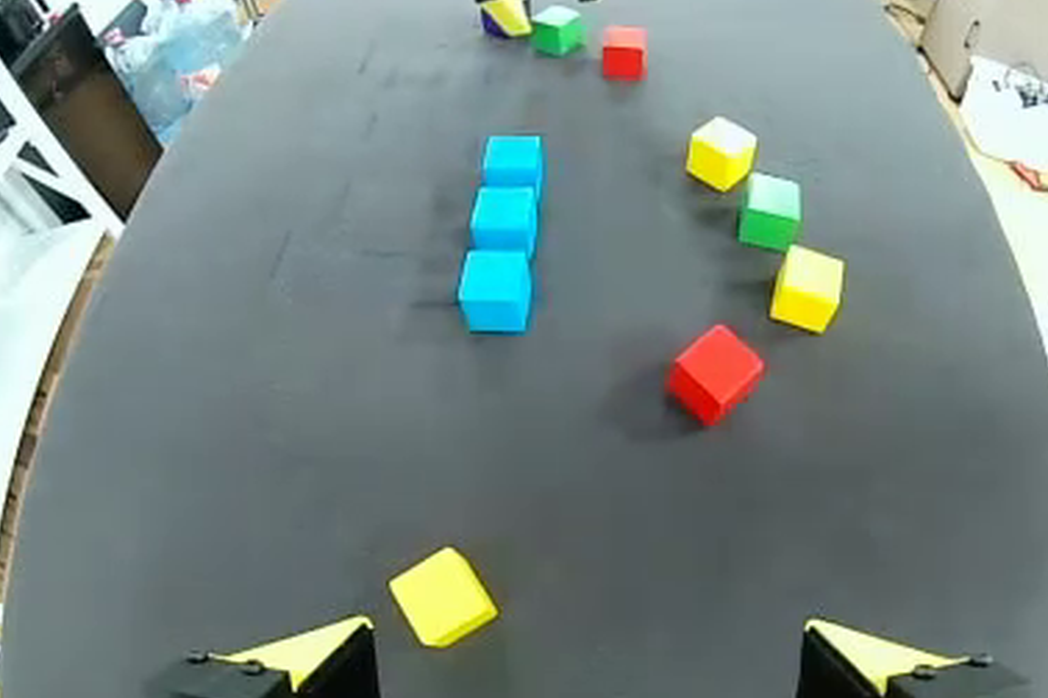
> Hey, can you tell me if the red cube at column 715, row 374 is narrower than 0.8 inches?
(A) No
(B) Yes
(A) No
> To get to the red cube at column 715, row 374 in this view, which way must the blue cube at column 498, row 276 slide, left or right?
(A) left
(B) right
(B) right
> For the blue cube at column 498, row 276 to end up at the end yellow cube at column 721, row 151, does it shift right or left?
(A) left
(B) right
(B) right
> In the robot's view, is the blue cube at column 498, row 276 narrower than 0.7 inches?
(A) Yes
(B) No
(B) No
